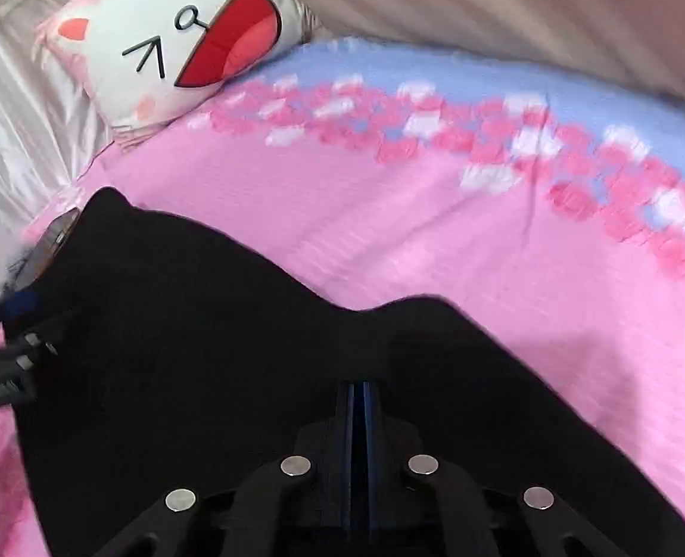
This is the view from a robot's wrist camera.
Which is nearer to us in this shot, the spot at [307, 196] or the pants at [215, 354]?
The pants at [215, 354].
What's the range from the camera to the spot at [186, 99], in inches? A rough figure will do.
The camera is 18in from the spot at [186, 99].
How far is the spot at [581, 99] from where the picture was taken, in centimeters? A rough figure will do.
About 23cm.
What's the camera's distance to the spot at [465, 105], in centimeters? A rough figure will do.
27cm or so.
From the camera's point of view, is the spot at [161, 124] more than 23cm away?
Yes
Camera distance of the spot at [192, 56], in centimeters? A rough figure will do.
About 42cm from the camera.
